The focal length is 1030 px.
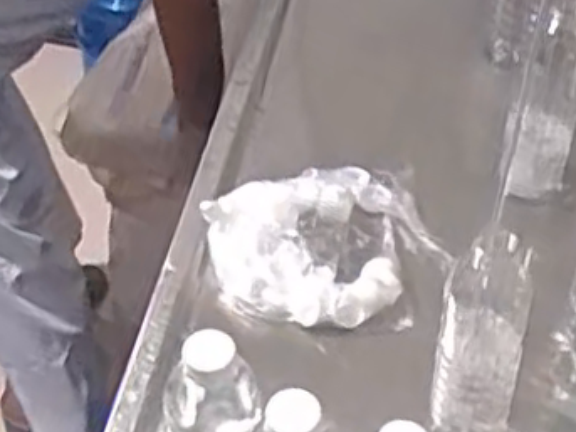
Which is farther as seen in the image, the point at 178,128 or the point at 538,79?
the point at 178,128

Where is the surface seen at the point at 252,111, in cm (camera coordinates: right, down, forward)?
(-3.5, -10.4, 103.1)

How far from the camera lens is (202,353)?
23.53 inches

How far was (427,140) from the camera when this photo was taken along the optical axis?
109.1 centimetres

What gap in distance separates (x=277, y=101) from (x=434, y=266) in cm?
38.5

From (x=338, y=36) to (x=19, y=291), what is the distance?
497 mm

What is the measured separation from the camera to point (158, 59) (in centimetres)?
184.9

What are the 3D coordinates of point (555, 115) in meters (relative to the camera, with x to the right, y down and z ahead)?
(0.244, -0.092, 0.931)

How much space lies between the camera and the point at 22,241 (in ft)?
4.096

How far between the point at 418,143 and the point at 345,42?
0.181m

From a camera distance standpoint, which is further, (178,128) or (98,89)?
(98,89)

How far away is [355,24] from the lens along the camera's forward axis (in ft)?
3.944

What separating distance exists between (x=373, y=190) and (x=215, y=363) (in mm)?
396

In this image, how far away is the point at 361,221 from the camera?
948mm

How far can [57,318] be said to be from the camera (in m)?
1.305

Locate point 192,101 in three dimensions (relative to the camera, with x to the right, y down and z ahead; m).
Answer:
(-0.134, -0.160, 1.452)

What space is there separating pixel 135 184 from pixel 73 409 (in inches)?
13.78

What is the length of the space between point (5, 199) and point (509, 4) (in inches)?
24.27

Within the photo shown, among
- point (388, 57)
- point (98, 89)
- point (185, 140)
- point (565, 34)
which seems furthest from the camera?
point (98, 89)

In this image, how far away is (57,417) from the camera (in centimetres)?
135.1

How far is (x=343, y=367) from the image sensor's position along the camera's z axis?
0.868m

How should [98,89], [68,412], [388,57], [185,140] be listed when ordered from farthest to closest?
[98,89] > [185,140] > [68,412] > [388,57]
